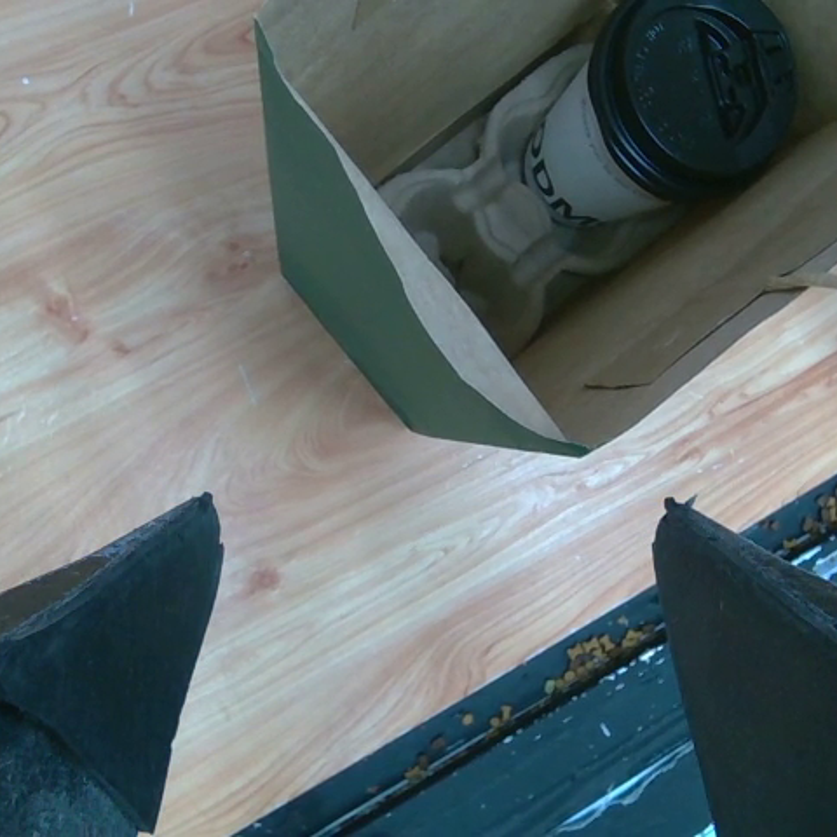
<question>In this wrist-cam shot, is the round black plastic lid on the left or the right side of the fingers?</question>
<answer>Right</answer>
